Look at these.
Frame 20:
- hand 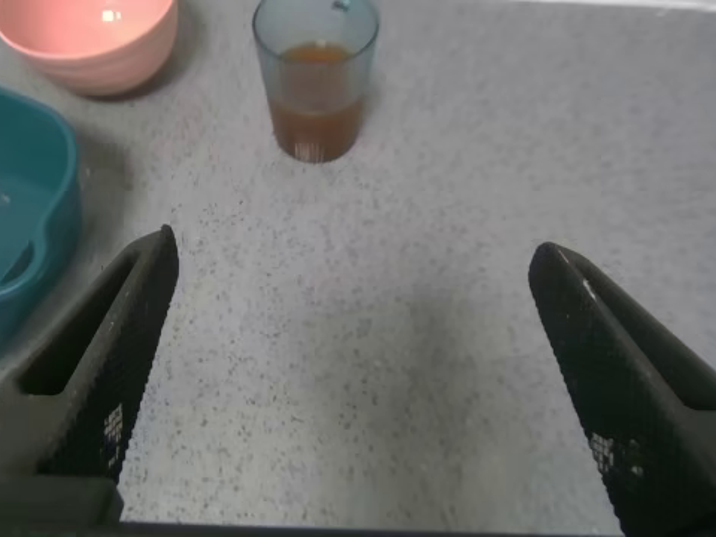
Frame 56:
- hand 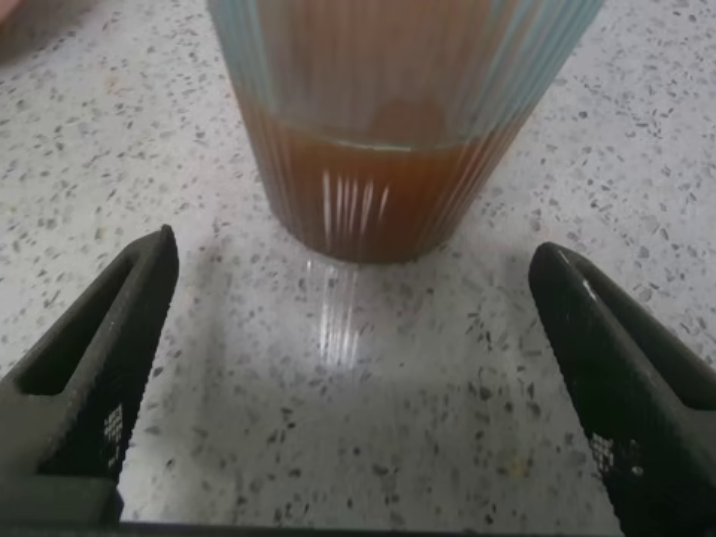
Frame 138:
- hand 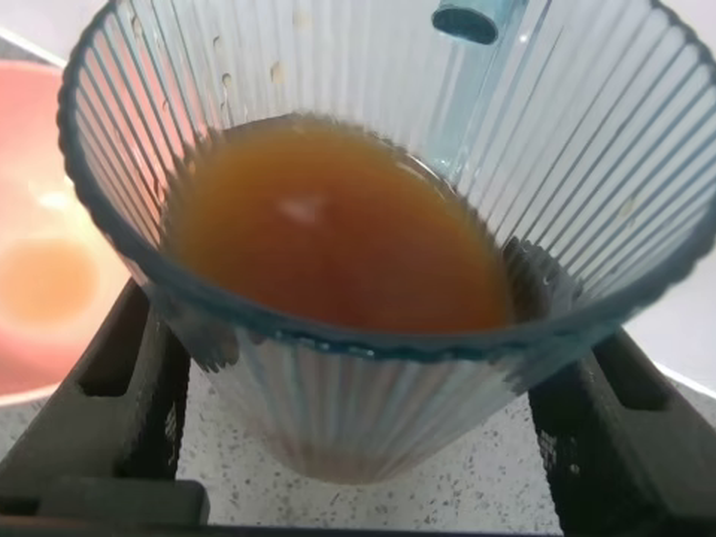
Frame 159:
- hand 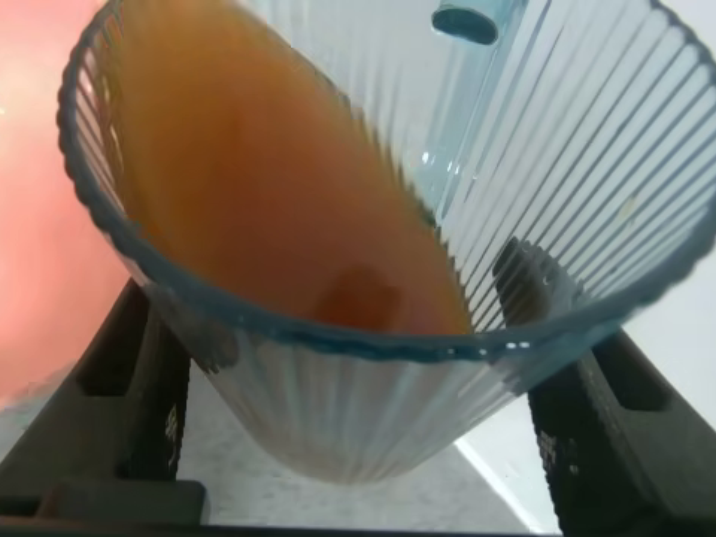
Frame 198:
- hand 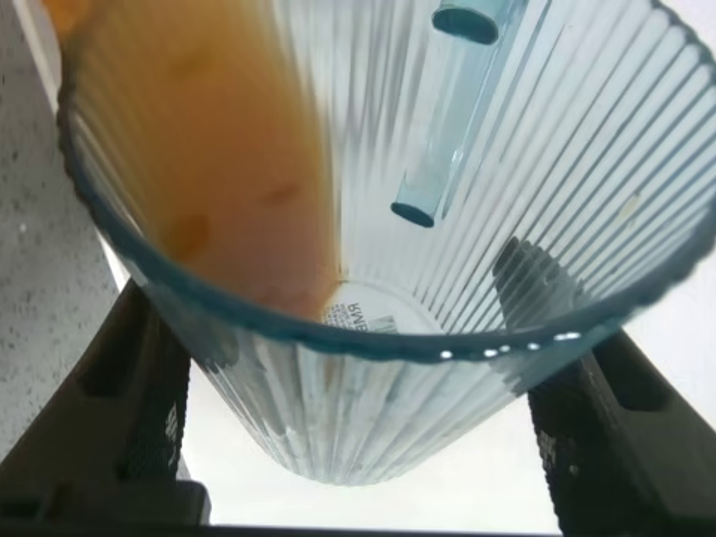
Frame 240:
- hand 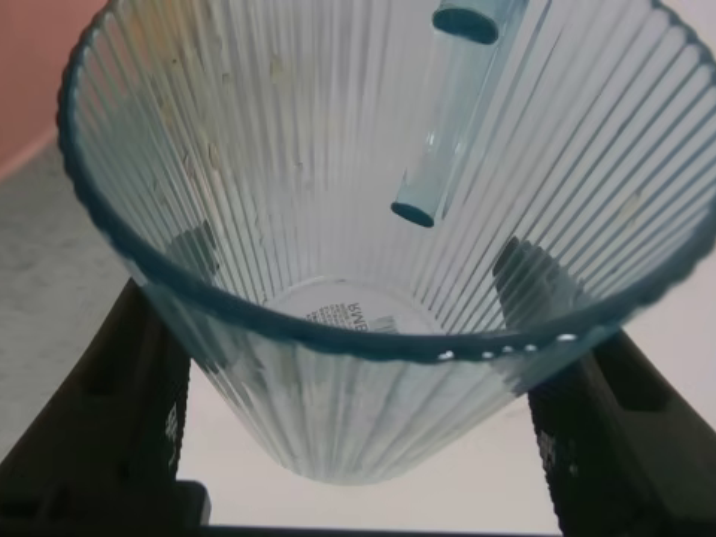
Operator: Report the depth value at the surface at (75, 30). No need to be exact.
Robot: 0.12 meters
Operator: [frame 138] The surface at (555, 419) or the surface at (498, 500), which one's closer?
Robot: The surface at (555, 419)
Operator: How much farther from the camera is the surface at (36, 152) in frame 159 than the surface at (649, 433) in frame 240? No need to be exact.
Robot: 0.09 meters
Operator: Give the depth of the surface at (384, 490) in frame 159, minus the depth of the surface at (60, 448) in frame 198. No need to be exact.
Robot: 0.24 meters
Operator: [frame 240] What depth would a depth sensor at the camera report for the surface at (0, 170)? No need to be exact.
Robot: 0.11 meters
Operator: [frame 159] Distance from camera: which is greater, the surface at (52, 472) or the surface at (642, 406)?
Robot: The surface at (642, 406)
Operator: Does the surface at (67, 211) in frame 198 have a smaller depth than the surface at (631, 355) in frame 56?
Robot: No
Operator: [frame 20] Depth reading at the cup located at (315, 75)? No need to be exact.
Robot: 0.31 meters
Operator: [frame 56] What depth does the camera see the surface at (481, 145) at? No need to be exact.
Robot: 0.10 meters
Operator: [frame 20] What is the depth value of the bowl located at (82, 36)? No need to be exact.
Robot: 0.42 meters
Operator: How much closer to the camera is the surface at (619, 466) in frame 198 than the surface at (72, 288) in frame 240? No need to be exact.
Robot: 0.17 meters
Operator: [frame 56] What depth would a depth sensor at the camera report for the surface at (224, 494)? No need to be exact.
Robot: 0.12 meters
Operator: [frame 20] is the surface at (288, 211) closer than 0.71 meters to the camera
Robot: Yes
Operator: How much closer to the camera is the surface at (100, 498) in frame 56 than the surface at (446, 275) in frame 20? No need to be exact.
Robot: 0.30 meters
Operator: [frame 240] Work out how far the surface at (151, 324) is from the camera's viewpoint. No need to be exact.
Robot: 0.09 meters
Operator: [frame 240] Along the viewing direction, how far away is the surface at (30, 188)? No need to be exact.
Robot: 0.20 meters
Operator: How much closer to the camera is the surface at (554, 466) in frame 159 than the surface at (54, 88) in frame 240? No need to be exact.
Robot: 0.03 meters
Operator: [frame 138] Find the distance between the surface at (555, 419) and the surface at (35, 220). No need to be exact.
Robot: 0.25 meters
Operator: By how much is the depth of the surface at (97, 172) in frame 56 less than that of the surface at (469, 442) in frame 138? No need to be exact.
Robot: 0.12 meters
